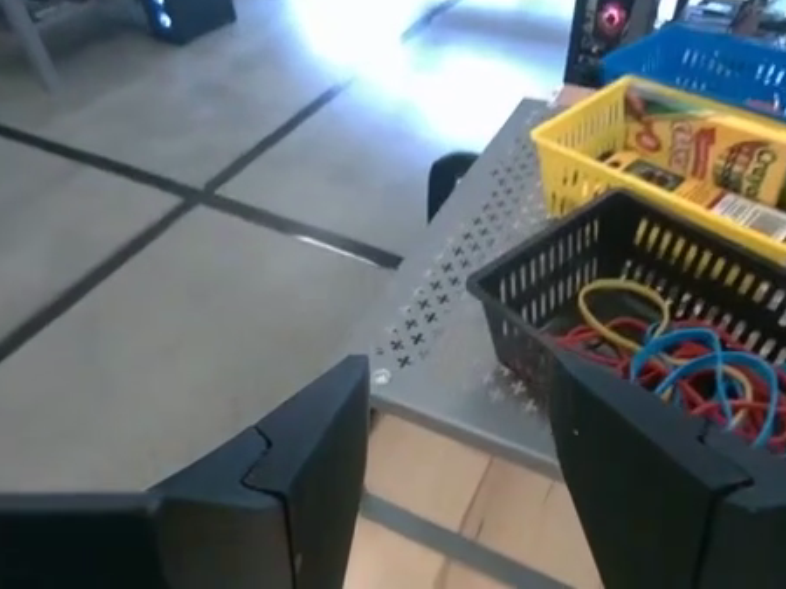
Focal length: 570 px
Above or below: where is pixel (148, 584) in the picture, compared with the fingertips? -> below
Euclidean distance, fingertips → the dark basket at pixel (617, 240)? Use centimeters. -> approx. 21.8 centimeters
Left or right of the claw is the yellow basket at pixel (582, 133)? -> right
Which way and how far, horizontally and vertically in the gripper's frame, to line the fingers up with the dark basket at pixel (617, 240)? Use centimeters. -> right 9.7 centimeters and down 2.7 centimeters
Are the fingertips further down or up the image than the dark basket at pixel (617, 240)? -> down
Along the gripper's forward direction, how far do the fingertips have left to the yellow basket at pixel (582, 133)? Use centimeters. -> approx. 26.3 centimeters
